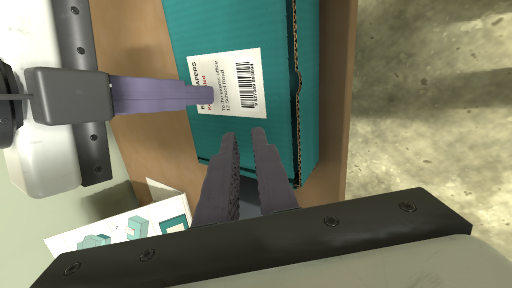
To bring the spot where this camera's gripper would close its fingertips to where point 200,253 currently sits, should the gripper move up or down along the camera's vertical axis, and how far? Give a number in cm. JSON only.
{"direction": "down", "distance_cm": 3.5}

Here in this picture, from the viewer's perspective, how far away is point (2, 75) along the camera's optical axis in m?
0.117

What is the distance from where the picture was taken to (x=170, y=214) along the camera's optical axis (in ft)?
1.950

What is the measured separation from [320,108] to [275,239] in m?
0.255

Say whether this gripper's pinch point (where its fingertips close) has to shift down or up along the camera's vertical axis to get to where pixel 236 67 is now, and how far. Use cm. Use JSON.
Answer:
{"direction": "up", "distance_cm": 8.6}

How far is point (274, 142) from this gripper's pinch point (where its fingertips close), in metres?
0.068

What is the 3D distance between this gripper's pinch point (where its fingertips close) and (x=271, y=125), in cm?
6.3

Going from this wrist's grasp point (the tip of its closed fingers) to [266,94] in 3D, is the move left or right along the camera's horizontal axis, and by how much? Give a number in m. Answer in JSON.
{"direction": "right", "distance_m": 0.022}

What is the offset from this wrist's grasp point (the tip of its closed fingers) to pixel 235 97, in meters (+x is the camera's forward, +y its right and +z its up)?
(0.066, -0.015, 0.055)

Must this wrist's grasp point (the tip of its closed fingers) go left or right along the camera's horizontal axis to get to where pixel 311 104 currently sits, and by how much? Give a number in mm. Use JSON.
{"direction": "right", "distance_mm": 76}

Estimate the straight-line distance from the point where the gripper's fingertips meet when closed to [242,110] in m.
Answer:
0.079

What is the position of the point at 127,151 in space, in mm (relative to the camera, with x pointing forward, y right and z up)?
(716, -409, -24)

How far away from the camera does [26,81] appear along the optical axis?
0.413 feet

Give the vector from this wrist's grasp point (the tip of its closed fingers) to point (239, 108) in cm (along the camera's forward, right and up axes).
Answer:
(6.9, -1.0, 4.2)

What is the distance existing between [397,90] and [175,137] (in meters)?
0.868

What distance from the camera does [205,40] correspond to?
0.877 feet

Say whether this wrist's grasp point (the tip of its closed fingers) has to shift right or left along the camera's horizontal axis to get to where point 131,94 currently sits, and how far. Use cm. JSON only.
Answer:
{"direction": "left", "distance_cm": 9.6}

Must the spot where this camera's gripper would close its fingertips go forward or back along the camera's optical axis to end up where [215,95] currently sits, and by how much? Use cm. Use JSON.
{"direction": "forward", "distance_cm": 8.3}

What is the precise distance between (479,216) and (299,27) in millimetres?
1173

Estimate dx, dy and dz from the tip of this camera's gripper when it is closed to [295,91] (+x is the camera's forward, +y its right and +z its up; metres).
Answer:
(0.034, 0.053, 0.055)
